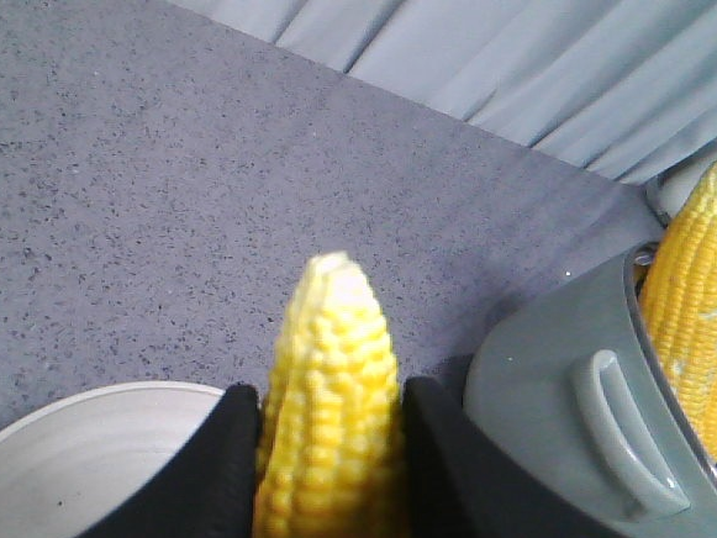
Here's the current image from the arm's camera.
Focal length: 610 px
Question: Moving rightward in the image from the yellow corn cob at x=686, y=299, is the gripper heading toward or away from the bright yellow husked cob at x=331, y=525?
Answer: away from

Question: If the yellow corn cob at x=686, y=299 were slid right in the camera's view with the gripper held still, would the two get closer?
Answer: no

